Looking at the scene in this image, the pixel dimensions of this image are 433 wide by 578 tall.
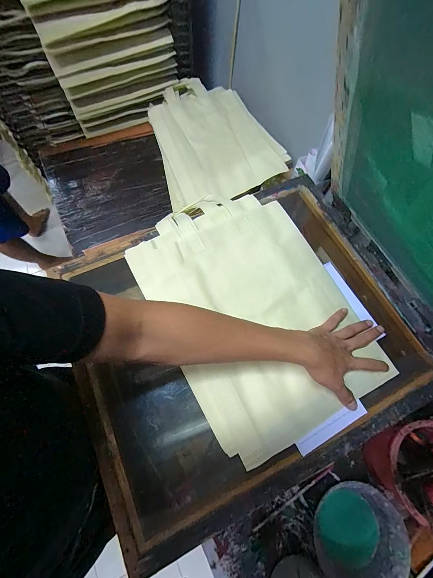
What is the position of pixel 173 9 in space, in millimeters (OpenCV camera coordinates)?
(-134, -861, 761)

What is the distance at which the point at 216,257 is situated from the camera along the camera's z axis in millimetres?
476

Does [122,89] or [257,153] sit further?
[122,89]

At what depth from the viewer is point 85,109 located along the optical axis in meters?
0.91

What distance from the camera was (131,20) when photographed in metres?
0.75

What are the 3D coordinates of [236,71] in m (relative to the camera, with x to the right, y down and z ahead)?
(0.069, -0.763, 0.866)

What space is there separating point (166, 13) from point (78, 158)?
525 millimetres

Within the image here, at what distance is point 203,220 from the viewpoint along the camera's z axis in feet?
1.69

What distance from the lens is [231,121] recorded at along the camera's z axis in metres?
0.77

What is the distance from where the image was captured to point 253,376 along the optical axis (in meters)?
0.41

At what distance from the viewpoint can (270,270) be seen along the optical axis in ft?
1.53

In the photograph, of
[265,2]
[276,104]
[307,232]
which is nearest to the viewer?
[307,232]

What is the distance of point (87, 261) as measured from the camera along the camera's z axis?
0.49m

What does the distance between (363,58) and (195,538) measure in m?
0.57

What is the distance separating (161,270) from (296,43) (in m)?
0.94

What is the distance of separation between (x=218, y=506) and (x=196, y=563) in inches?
42.28

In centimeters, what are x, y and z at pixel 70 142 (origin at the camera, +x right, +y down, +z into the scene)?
(-59.2, -59.5, 100.0)

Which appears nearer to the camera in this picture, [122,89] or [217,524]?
[217,524]

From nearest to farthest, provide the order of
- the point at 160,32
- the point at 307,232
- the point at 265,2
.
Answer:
the point at 307,232, the point at 265,2, the point at 160,32

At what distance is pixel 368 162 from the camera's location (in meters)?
0.31

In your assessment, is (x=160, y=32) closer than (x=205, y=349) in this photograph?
No

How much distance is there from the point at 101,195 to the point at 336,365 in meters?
0.75

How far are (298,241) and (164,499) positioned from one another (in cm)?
53.5
